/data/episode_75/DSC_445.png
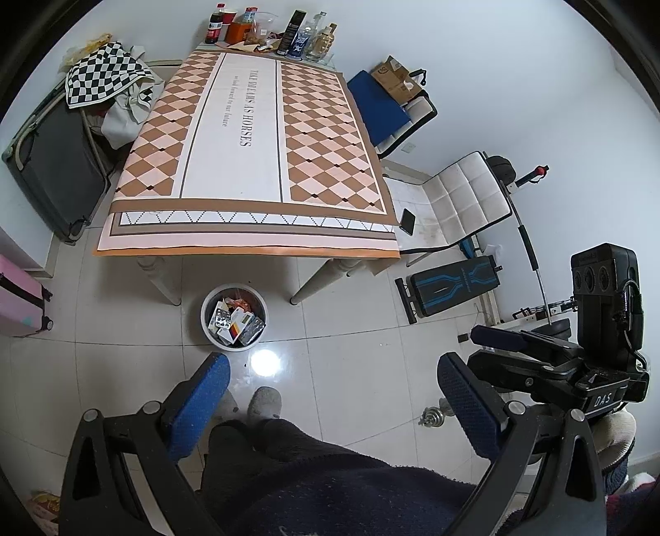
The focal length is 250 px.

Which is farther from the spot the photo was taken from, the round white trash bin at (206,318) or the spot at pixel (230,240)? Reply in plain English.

My answer is the round white trash bin at (206,318).

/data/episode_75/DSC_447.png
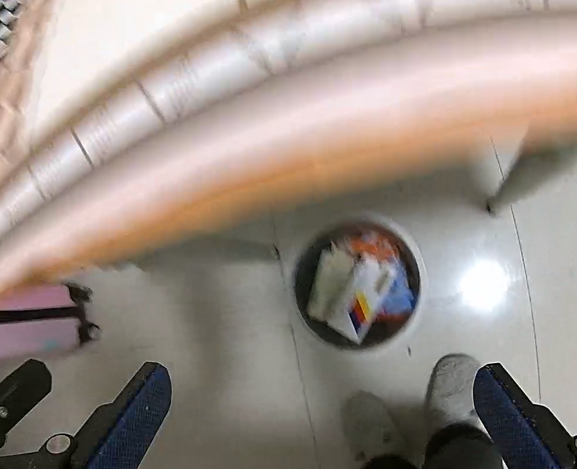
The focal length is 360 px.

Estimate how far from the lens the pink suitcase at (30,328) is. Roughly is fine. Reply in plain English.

Approximately 91 centimetres.

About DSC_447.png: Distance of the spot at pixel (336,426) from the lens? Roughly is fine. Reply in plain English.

Estimated at 82 centimetres.

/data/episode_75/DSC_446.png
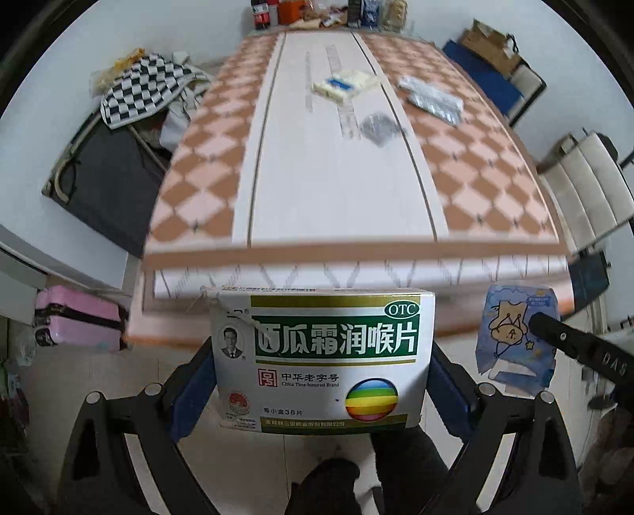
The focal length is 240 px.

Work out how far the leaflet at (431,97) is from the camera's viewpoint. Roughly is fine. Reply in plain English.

It's 36 centimetres away.

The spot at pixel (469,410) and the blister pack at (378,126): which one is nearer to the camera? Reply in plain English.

The spot at pixel (469,410) is nearer.

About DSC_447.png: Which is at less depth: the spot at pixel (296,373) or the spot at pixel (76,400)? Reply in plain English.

Going with the spot at pixel (296,373).

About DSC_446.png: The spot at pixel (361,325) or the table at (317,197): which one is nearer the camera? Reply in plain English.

The spot at pixel (361,325) is closer to the camera.

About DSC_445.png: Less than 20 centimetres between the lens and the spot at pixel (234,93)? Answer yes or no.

no

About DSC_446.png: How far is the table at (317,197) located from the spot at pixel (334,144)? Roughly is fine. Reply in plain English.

I'd say 10 centimetres.

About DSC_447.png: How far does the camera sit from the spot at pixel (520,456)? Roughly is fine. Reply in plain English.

Roughly 7 centimetres.

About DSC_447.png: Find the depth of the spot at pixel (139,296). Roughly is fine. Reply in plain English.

It's about 110 centimetres away.

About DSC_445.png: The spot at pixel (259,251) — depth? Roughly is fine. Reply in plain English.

It's about 47 centimetres away.

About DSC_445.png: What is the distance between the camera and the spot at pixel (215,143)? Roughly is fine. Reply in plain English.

Roughly 49 centimetres from the viewpoint.

